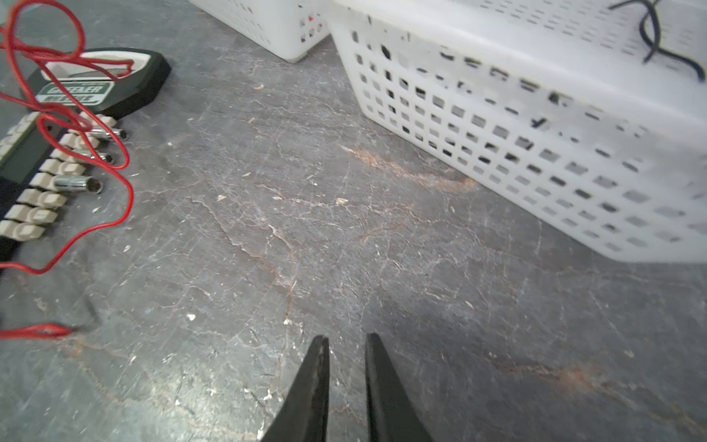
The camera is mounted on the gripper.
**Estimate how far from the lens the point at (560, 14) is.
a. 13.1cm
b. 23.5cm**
b. 23.5cm

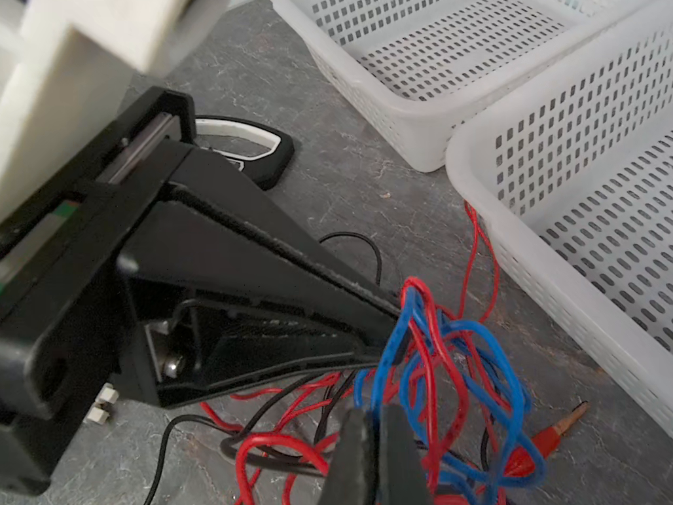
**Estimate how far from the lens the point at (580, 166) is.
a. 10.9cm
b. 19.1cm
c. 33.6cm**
c. 33.6cm

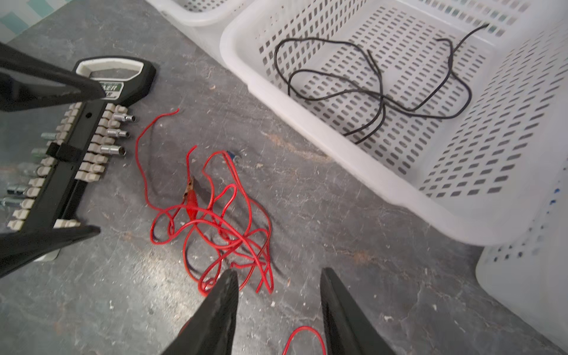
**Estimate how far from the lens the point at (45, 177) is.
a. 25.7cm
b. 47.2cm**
a. 25.7cm

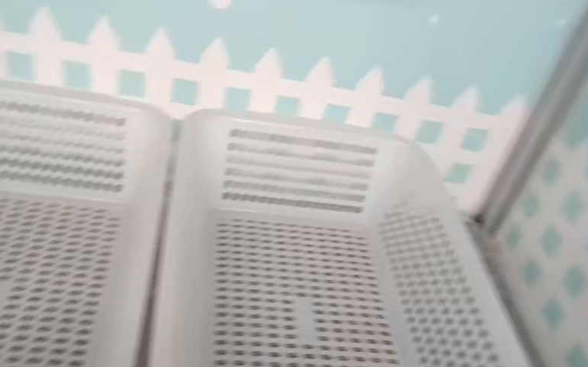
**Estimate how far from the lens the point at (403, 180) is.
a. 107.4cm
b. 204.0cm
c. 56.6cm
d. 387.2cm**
c. 56.6cm

